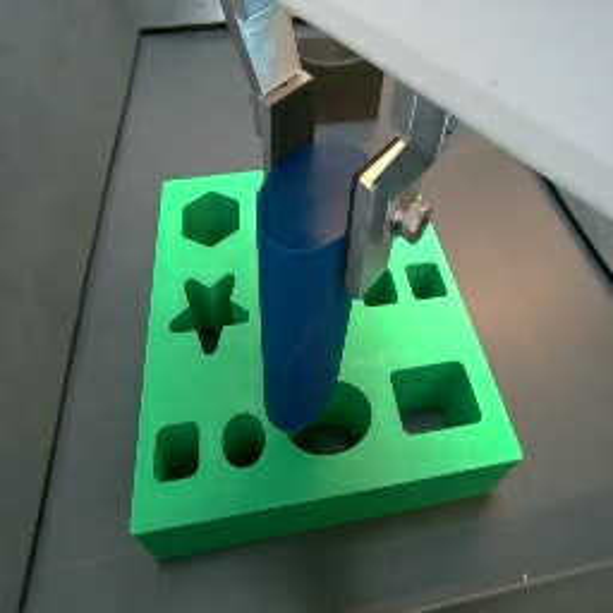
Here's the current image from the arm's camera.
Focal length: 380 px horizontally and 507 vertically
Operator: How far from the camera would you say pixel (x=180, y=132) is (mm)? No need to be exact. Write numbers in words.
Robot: Four hundred sixty-four millimetres.
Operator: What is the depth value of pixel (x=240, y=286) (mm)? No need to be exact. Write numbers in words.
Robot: Two hundred eighty-three millimetres.
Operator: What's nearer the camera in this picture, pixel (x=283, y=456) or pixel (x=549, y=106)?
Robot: Pixel (x=549, y=106).
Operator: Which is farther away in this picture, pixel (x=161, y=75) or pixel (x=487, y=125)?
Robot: Pixel (x=161, y=75).
